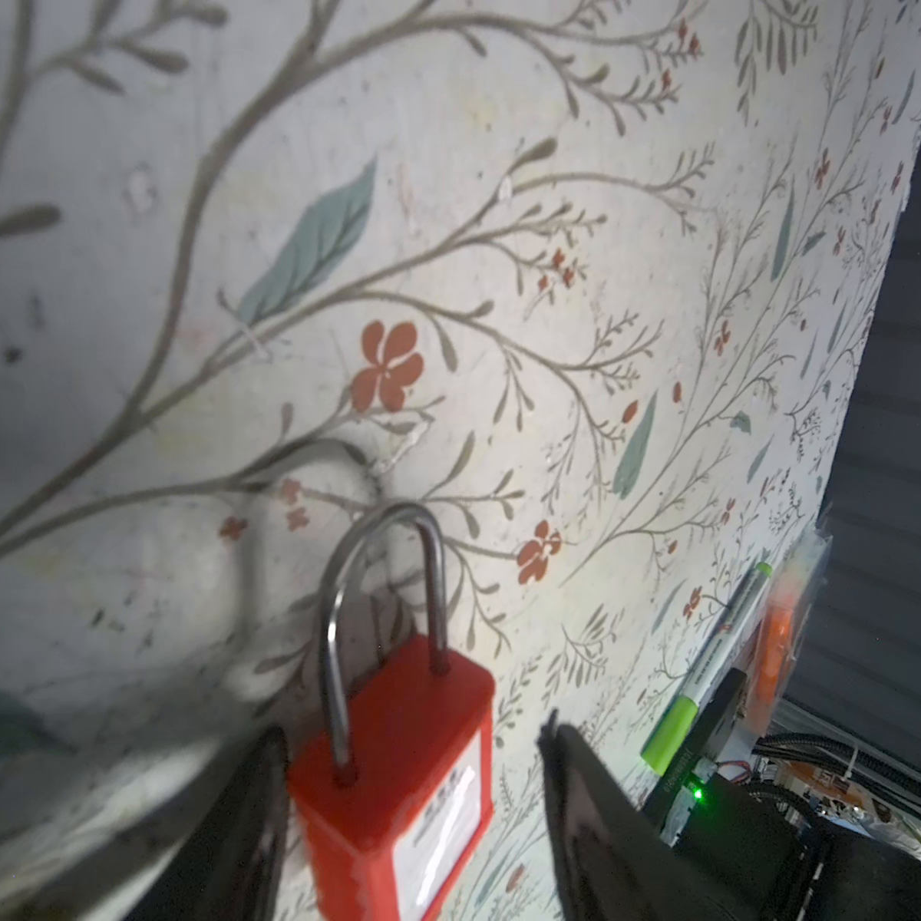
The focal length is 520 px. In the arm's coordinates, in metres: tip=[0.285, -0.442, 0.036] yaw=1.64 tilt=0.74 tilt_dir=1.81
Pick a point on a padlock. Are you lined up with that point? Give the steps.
Padlock: pixel (393, 810)
Spot straight below the gripper: (406, 755)
Offset right in the image ≈ -0.006 m
Offset up in the image ≈ -0.004 m
Image right, in the arm's axes = (cos(yaw), sin(yaw)) = (cos(1.64), sin(1.64)) = (-0.069, 0.998)
Image up, in the arm's axes = (-sin(yaw), cos(yaw)) = (-0.998, -0.069)
Move = offset right × image right + offset up × image up = -0.006 × (-0.069, 0.998) + (-0.004) × (-0.998, -0.069) = (0.004, -0.006) m
New position = tip + move = (0.285, -0.442) + (0.004, -0.006) = (0.289, -0.448) m
Length of the move = √(0.004² + (-0.006)²) = 0.007 m
Lined up (within 0.02 m)? 0.007 < 0.02, so yes
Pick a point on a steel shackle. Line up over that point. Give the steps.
Steel shackle: pixel (393, 513)
Spot straight below the gripper: (406, 755)
Offset right in the image ≈ 0.007 m (measured in the arm's xy plane; from this camera angle, the point appears left of the landing spot)
Offset up in the image ≈ 0.040 m
Image right, in the arm's axes = (cos(yaw), sin(yaw)) = (cos(1.64), sin(1.64)) = (-0.069, 0.998)
Image up, in the arm's axes = (-sin(yaw), cos(yaw)) = (-0.998, -0.069)
Move = offset right × image right + offset up × image up = 0.007 × (-0.069, 0.998) + 0.040 × (-0.998, -0.069) = (-0.040, 0.004) m
New position = tip + move = (0.285, -0.442) + (-0.040, 0.004) = (0.245, -0.438) m
Length of the move = √((-0.040)² + 0.004²) = 0.040 m
Lined up to begin with (within 0.02 m)? 0.040 ≥ 0.02, so no
